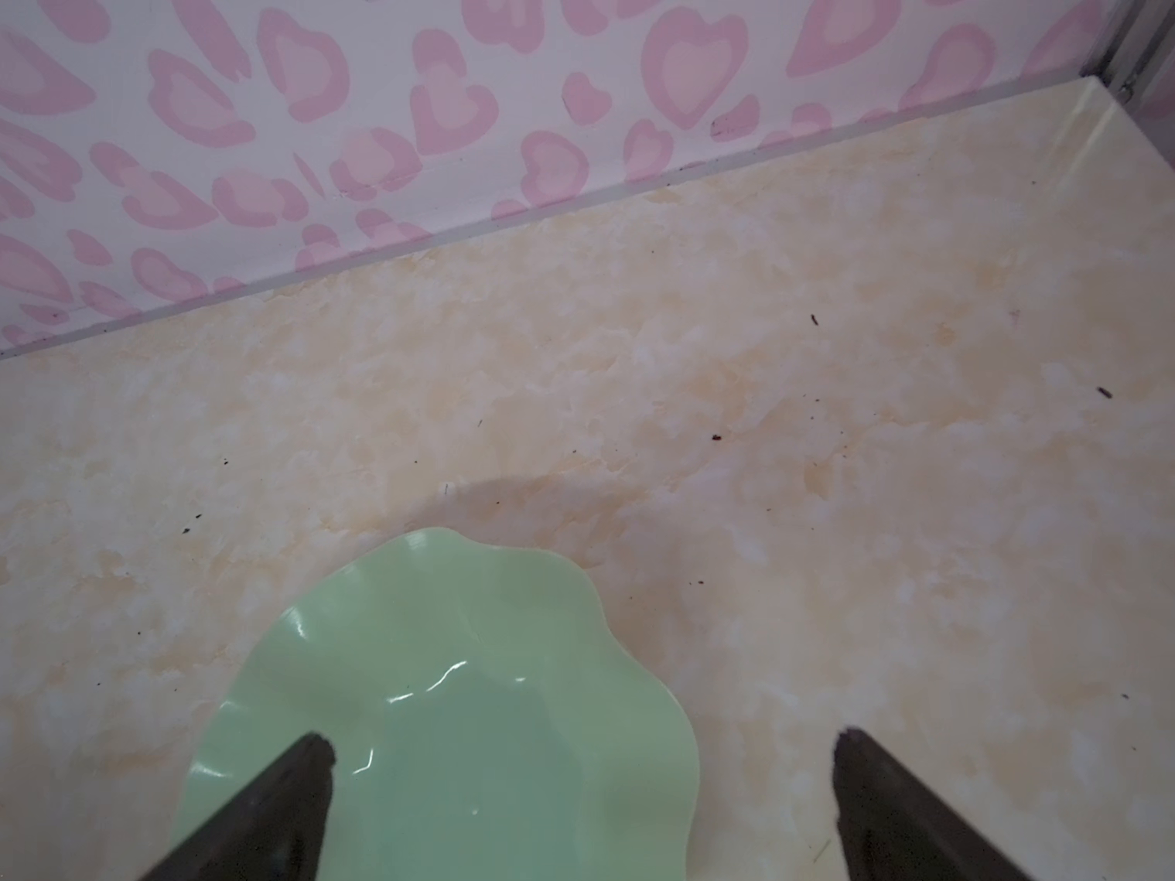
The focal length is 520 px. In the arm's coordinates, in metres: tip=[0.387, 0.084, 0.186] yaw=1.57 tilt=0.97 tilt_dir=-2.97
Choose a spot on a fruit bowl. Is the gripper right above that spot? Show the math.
Fruit bowl: pixel (449, 723)
Spot straight below the gripper: (651, 755)
Error right in the picture ≈ -0.108 m
Error up in the picture ≈ 0.015 m
Picture right, in the arm's axes = (cos(yaw), sin(yaw)) = (cos(1.57), sin(1.57)) = (0.001, 1.000)
Picture up, in the arm's axes = (-sin(yaw), cos(yaw)) = (-1.000, 0.001)
Move = error right × picture right + error up × picture up = -0.108 × (0.001, 1.000) + 0.015 × (-1.000, 0.001) = (-0.015, -0.108) m
New position = tip + move = (0.387, 0.084) + (-0.015, -0.108) = (0.372, -0.024) m
Length of the move = √((-0.015)² + (-0.108)²) = 0.109 m
Lined up (within 0.02 m)? 0.109 ≥ 0.02, so no
